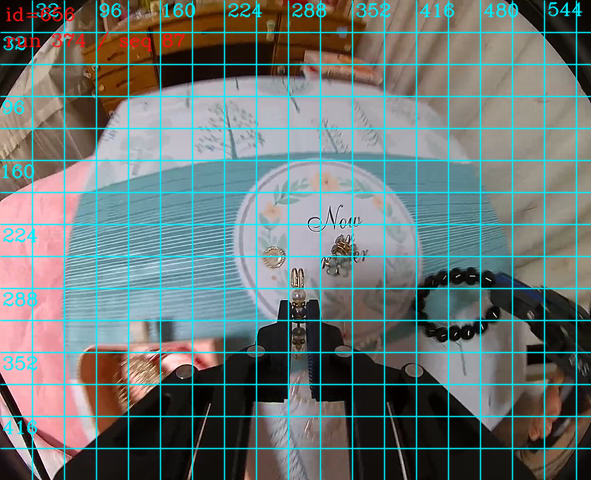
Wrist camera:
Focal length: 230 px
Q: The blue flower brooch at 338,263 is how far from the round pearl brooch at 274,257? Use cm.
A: 6.2 cm
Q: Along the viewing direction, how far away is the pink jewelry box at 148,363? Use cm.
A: 14.8 cm
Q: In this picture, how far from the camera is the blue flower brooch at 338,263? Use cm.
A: 21.6 cm
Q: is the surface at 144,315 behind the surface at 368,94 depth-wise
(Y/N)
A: N
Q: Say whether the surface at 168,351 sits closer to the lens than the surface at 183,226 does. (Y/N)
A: Y
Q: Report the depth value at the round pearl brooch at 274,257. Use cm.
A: 20.9 cm
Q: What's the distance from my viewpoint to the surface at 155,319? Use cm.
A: 17.2 cm
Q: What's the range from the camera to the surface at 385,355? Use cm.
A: 19.1 cm
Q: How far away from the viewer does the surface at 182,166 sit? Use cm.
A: 22.9 cm
